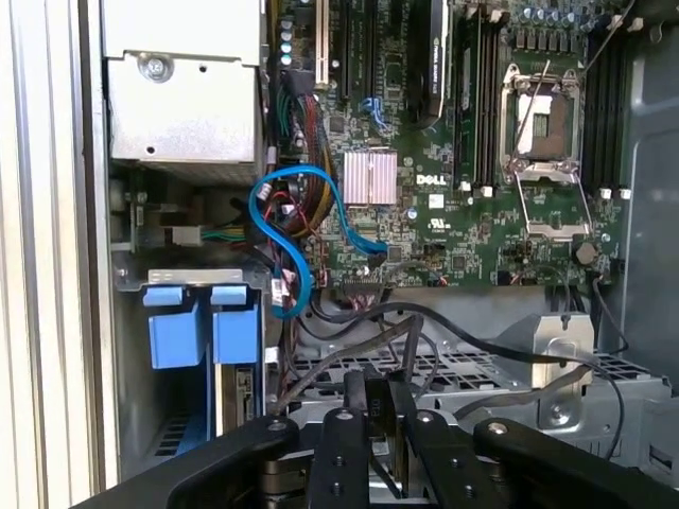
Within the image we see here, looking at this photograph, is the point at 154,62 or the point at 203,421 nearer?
the point at 154,62

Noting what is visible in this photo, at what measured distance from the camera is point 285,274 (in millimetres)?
297

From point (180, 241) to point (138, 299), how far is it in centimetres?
4.2

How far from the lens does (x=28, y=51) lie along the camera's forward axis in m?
0.317

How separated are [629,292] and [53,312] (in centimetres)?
50.4

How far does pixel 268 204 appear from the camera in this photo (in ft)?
0.917

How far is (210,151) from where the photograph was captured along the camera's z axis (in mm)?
189

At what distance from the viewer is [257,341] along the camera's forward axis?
212 millimetres

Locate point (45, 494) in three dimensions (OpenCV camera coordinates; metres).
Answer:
(-0.243, 0.194, 0.344)

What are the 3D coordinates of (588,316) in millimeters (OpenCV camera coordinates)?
(182, 41, 304)

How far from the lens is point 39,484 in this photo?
0.342m

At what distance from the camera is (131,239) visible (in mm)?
207

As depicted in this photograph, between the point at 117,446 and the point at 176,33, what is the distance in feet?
0.626

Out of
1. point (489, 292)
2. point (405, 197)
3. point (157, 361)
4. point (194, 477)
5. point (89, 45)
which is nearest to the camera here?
point (194, 477)

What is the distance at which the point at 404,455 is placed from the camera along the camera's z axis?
108 millimetres

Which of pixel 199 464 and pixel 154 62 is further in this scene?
pixel 154 62

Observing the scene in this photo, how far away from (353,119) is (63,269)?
26.3 centimetres

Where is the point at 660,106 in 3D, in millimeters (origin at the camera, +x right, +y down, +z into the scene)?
(276, -132, 357)

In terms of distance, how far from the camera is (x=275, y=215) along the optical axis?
0.967ft

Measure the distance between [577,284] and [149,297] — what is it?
371 mm

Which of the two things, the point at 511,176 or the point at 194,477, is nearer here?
the point at 194,477

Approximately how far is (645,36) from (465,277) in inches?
10.46

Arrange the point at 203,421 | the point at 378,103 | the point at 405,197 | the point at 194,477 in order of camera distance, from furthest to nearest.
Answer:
1. the point at 405,197
2. the point at 378,103
3. the point at 203,421
4. the point at 194,477
